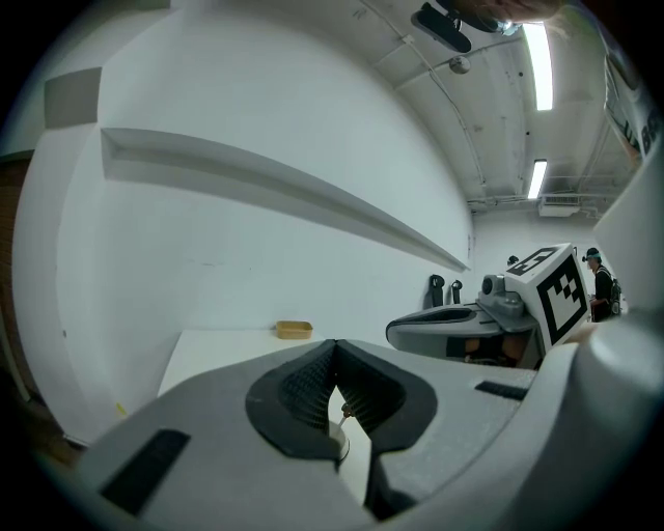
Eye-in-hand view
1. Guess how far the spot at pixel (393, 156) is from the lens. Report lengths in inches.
Around 40.6 inches.
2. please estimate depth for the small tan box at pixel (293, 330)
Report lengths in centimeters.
Approximately 66.4 centimeters.
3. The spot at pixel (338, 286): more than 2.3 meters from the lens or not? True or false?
False
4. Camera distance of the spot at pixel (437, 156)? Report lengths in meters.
Somewhere near 1.714 meters.
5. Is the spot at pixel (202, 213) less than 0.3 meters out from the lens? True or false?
False
